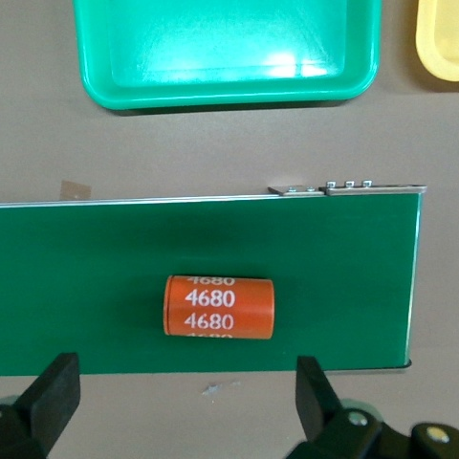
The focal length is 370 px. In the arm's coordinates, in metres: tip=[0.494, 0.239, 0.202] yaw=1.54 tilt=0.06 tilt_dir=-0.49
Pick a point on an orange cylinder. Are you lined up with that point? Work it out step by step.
Orange cylinder: pixel (220, 307)
Where the gripper would land: (203, 288)
Gap right in the image ≈ 0.013 m
Gap up in the image ≈ -0.013 m
Image right, in the arm's axes = (cos(yaw), sin(yaw)) = (cos(1.54), sin(1.54)) = (0.031, 1.000)
Image up, in the arm's axes = (-sin(yaw), cos(yaw)) = (-1.000, 0.031)
Move = gap right · image right + gap up · image up = 0.013 · (0.031, 1.000) + (-0.013) · (-1.000, 0.031) = (0.013, 0.013) m
New position = tip + move = (0.494, 0.239) + (0.013, 0.013) = (0.507, 0.252) m
Length of the move = √(0.013² + 0.013²) = 0.018 m
Lined up (within 0.02 m)? 0.018 < 0.02, so yes
